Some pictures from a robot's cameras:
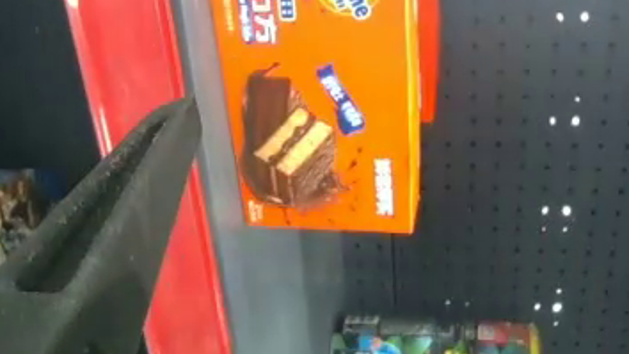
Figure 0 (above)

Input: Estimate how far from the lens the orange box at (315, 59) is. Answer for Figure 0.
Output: 283 mm
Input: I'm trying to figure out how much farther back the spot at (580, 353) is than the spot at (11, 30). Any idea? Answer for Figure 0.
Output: 115 mm
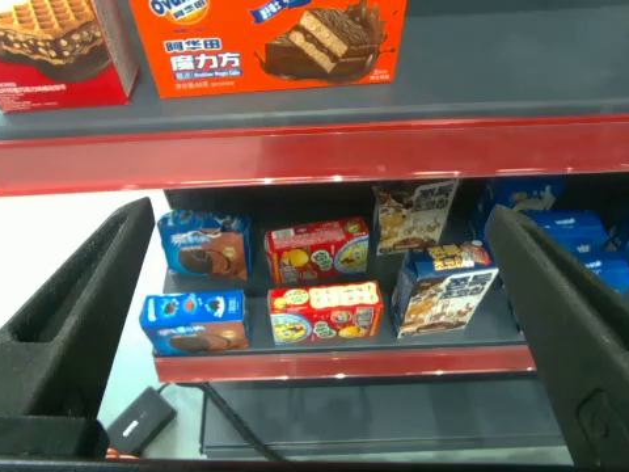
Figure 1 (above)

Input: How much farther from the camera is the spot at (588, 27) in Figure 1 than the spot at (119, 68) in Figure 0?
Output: 126 mm
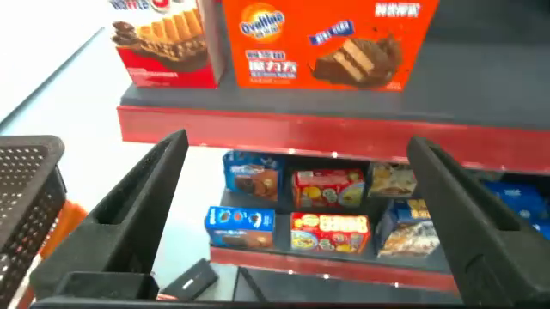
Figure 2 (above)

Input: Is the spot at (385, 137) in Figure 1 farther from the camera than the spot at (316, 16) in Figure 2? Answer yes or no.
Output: yes
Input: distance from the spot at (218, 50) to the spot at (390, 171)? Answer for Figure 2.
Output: 440 mm
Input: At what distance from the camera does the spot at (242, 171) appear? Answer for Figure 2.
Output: 611 mm
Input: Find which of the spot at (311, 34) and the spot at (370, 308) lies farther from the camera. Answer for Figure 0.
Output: the spot at (370, 308)
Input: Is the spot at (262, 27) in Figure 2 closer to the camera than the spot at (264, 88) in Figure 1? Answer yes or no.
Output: yes
